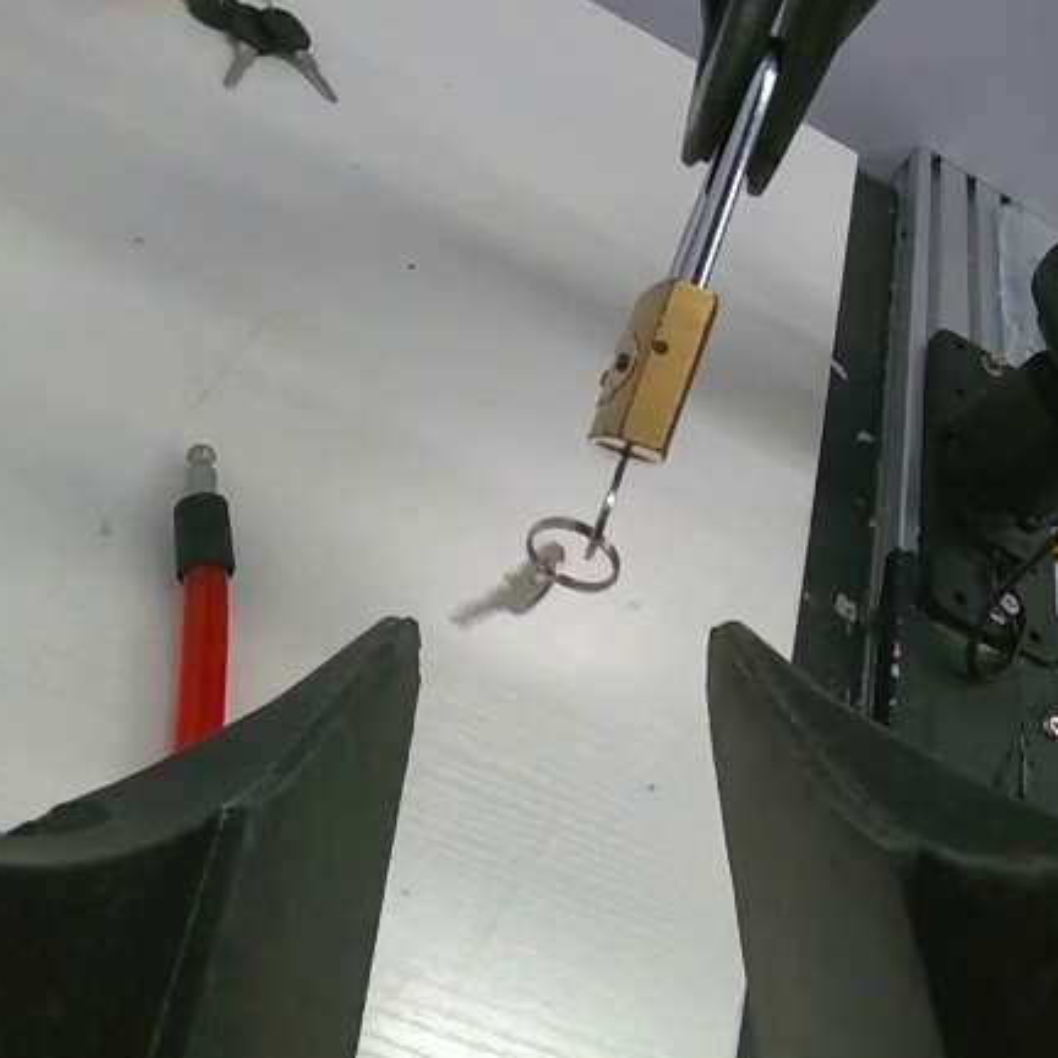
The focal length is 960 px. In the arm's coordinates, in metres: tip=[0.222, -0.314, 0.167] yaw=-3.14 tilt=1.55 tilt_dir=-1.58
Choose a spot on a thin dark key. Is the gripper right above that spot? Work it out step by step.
Thin dark key: at (285, 28)
Going straight down, the gripper lands at: (350, 909)
Offset right in the picture ≈ -0.094 m
Offset up in the picture ≈ 0.383 m
Picture right, in the arm's axes = (cos(yaw), sin(yaw)) = (cos(-3.14), sin(-3.14)) = (-1.000, -0.002)
Picture up, in the arm's axes = (-sin(yaw), cos(yaw)) = (0.002, -1.000)
Move = offset right × picture right + offset up × picture up = -0.094 × (-1.000, -0.002) + 0.383 × (0.002, -1.000) = (0.095, -0.383) m
Target = tip + move = (0.222, -0.314) + (0.095, -0.383) = (0.317, -0.697) m
Length of the move = √(0.095² + (-0.383)²) = 0.395 m
Lined up (within 0.02 m)? 0.395 ≥ 0.02, so no
